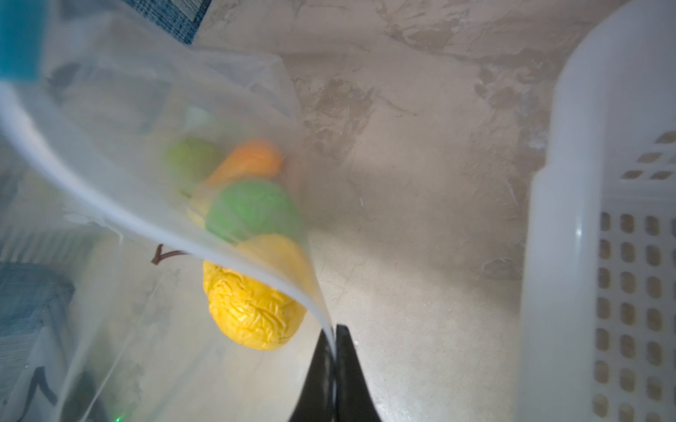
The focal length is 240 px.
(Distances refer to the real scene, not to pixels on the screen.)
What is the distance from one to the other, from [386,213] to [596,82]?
143 mm

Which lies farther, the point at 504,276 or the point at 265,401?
the point at 265,401

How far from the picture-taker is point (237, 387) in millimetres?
237

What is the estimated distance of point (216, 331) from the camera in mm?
265

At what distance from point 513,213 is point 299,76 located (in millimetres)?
266

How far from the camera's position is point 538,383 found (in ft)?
0.226

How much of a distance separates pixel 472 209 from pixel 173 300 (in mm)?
359

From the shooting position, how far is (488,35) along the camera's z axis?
204 mm

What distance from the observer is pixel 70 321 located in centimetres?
41.7

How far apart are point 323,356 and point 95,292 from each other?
524mm

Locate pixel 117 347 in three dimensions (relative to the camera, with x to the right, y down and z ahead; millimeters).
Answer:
(-310, 188, 340)

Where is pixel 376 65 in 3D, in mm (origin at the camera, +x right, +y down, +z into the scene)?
(44, -139, 249)

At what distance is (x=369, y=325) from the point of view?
0.194 m

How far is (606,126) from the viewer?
0.076 m

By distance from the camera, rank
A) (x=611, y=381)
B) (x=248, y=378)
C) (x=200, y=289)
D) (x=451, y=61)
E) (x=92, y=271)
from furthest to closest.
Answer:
(x=92, y=271), (x=200, y=289), (x=248, y=378), (x=451, y=61), (x=611, y=381)

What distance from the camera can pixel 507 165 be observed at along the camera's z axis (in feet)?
0.576

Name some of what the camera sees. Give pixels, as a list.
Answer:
- yellow pear [256,306]

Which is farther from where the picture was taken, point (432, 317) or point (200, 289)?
point (200, 289)
